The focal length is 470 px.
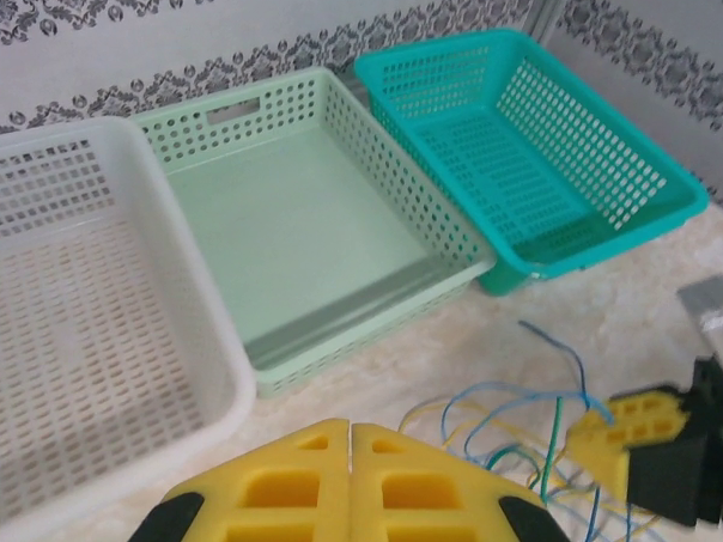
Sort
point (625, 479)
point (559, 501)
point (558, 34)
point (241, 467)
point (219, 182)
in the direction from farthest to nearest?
point (558, 34), point (219, 182), point (559, 501), point (625, 479), point (241, 467)

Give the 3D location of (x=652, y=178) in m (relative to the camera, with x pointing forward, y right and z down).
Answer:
(0.530, 0.325, -0.103)

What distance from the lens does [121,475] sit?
282 mm

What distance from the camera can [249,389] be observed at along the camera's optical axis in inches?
12.67

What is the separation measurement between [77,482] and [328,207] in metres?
0.364

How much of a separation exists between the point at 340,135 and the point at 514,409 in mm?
382

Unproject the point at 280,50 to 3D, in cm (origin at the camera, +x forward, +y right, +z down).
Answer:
(57.5, -9.9, -27.1)

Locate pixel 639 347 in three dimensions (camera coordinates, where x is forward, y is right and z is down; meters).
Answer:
(0.503, 0.295, 0.081)

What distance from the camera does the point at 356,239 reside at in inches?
21.12

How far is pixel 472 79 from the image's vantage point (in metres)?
0.664

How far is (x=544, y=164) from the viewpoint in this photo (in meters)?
0.640

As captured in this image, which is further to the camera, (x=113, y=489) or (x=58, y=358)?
(x=58, y=358)

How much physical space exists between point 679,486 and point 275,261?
386 mm

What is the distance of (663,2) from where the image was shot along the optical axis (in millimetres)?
667

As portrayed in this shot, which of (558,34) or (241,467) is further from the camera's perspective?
(558,34)

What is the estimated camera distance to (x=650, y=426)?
25.9 cm

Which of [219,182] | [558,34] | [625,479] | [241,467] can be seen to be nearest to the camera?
[241,467]

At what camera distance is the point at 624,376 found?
1.582 feet

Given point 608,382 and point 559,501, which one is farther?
point 608,382

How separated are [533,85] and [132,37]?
19.33 inches

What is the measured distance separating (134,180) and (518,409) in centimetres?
43.5

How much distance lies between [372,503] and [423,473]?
1.2 cm

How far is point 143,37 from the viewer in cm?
46.8
